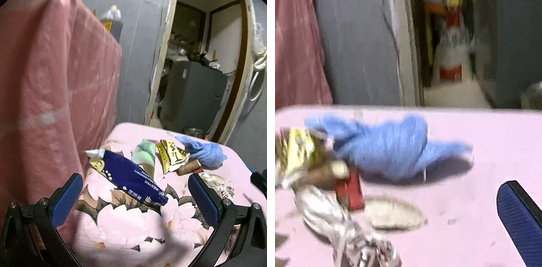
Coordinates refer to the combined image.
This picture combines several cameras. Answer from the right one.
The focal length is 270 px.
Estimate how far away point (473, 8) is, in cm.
139.8
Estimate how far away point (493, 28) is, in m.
1.090
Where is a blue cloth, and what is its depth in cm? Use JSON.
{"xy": [388, 144], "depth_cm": 22.8}
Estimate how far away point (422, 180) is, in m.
0.242
